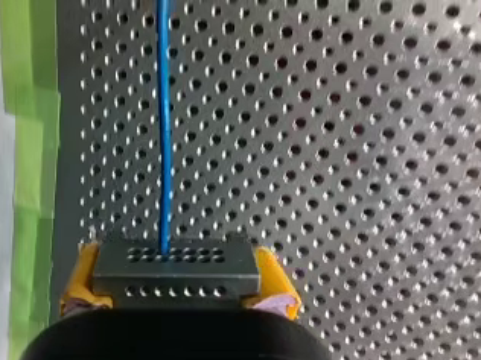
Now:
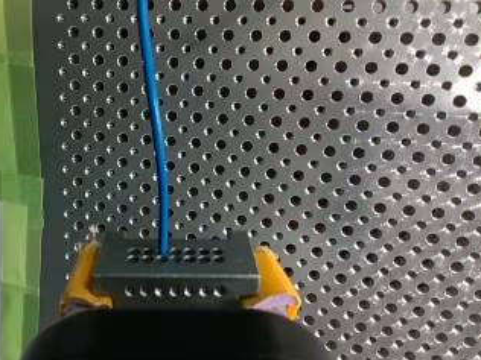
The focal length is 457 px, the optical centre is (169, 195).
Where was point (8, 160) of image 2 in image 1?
[24, 73]
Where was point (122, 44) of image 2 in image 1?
out of view
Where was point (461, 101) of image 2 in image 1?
out of view
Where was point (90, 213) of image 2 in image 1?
[108, 134]
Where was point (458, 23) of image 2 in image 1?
out of view
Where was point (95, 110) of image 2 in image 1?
[118, 20]
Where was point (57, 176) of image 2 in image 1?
[75, 93]
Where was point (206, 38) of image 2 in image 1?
out of view
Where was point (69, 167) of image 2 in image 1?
[88, 84]
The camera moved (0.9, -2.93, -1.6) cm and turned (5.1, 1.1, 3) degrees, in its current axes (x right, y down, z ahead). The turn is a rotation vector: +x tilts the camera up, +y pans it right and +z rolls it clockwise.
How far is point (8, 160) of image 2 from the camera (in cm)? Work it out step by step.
Match in image 1: (24, 73)
Lens distortion: small
Corrected for the turn = (24, 73) rotated by (-5.1, -1.1, -3) degrees = (12, 123)
Parallax in y = 123 - 160 = -37 px
Pixels from centre = 123 - 195 = -72 px
Depth = (focal length * move down - pixels from centre * move ahead) / parallax = (457 * (-2.93) - (-72) * (-1.6)) / (-37) = (-1339.01 - 115.2) / (-37) = -1454.21 / (-37) = 39.3 cm
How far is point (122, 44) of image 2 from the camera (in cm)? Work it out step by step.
Match in image 1: out of view, so can't triangulate
Depth: about 35.2 cm
